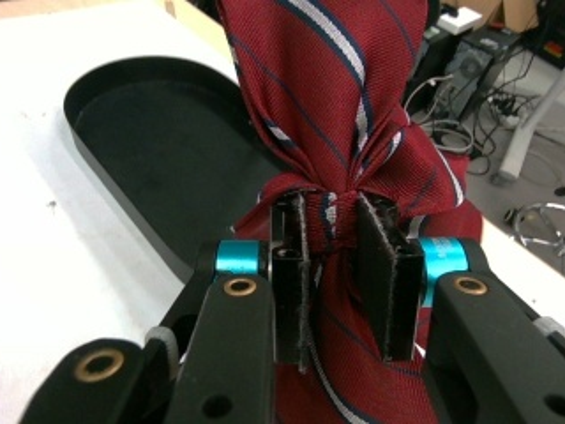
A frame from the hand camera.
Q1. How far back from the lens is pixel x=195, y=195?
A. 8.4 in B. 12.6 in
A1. B. 12.6 in

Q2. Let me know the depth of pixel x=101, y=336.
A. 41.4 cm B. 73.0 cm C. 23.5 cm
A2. C. 23.5 cm

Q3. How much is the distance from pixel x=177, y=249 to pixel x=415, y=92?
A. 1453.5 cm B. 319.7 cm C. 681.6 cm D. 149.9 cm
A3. D. 149.9 cm

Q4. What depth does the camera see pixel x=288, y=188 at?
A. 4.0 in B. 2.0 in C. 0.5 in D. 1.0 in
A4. A. 4.0 in

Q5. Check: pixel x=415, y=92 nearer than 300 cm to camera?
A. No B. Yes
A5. B. Yes

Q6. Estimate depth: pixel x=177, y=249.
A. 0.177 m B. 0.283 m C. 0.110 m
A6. B. 0.283 m

